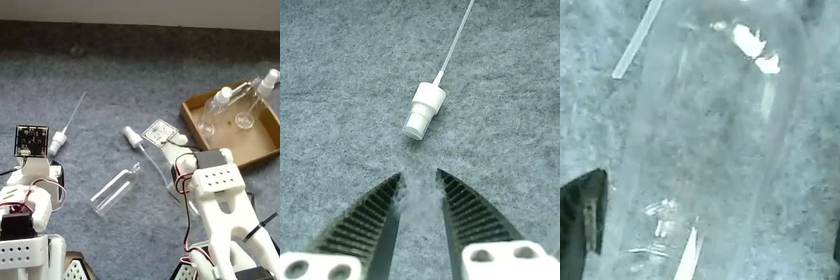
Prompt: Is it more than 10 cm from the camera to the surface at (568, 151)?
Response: Yes

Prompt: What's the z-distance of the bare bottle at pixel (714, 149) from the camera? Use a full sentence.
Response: From the lens, the bare bottle at pixel (714, 149) is about 16 cm away.

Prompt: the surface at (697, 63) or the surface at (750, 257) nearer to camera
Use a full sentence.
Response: From the camera's viewpoint, the closer of the surface at (697, 63) and the surface at (750, 257) is the surface at (697, 63).

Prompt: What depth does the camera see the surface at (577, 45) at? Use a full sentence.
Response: The distance from the camera to the surface at (577, 45) is 15 cm.

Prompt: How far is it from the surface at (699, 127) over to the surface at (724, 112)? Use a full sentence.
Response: The surface at (724, 112) lies at a distance from the surface at (699, 127) of about 1 cm.

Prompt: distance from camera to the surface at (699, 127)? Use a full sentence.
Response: Measured from the camera, the surface at (699, 127) is 16 cm away.

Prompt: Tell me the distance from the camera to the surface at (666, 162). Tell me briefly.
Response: The surface at (666, 162) is at a depth of 16 cm.

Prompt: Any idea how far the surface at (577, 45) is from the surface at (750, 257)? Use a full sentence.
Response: The estimated distance from the surface at (750, 257) to the surface at (577, 45) is 9 cm.

